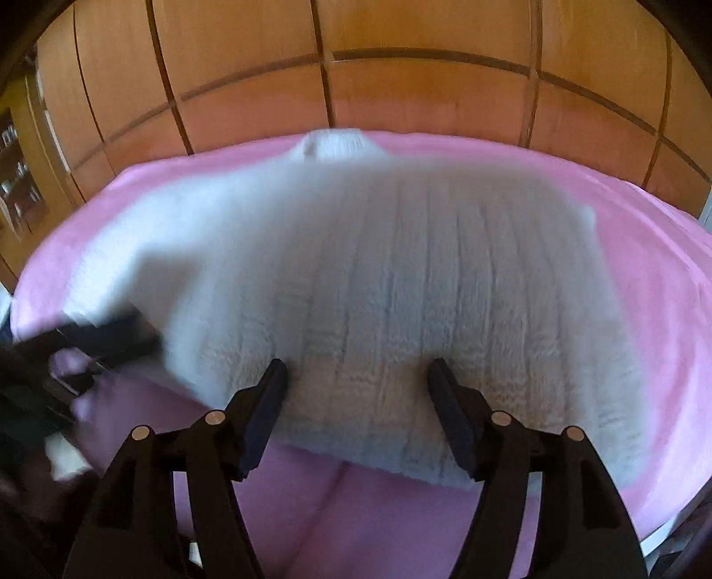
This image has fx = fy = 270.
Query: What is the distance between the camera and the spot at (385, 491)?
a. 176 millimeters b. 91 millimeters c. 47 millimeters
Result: b. 91 millimeters
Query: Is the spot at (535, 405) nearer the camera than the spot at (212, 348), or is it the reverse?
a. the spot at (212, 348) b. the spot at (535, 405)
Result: b. the spot at (535, 405)
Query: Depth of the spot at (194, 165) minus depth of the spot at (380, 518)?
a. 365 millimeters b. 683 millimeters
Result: a. 365 millimeters
